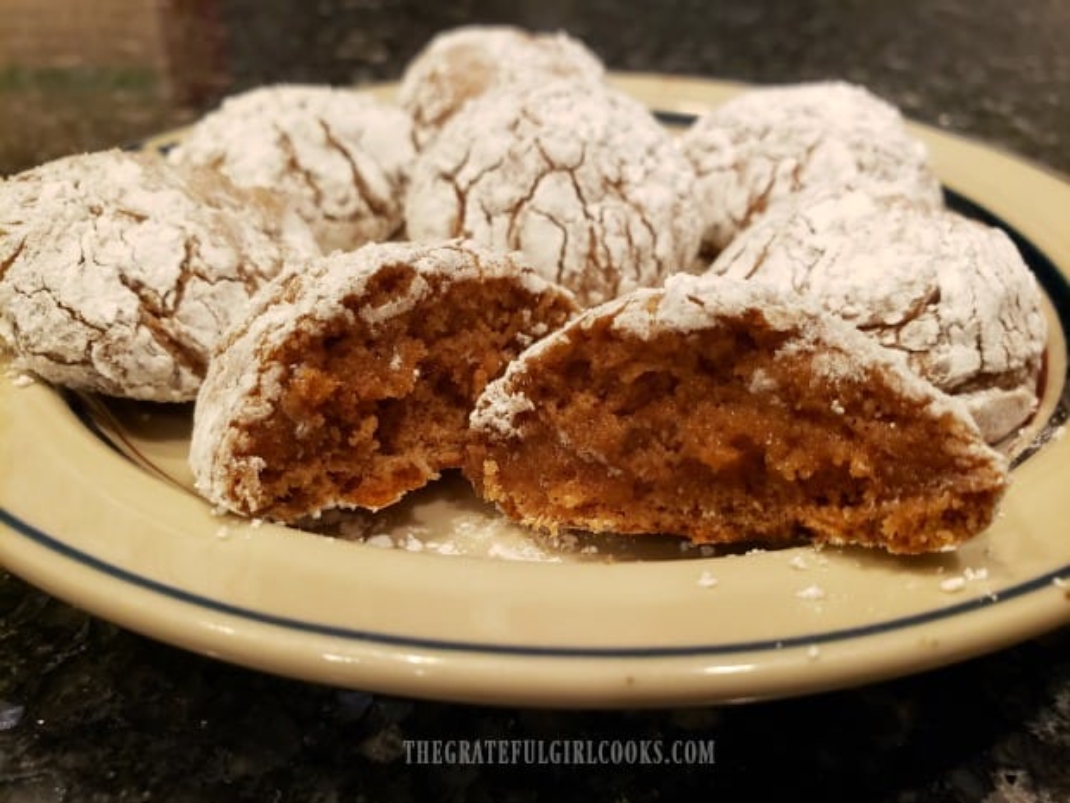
In terms of depth, which comes first from the camera: point <156, 201> or the crinkle cookie seen at <730, 425>?
The crinkle cookie seen at <730, 425>.
What's the range from the camera to point <582, 615>? A rough figure will do.
15 cm.
How far away does point <910, 430> sit from the point where this was shot? A rough figure will do.
15 cm.
camera to point <192, 501> distance pls
A rough figure will do.
16 cm.
I want to know how far point <910, 430> is from the crinkle cookie seen at <730, 425>. A rough figure will do.
2 cm.
what's the real distance point <192, 501> to point <156, 201>
A rough figure will do.
4 cm.
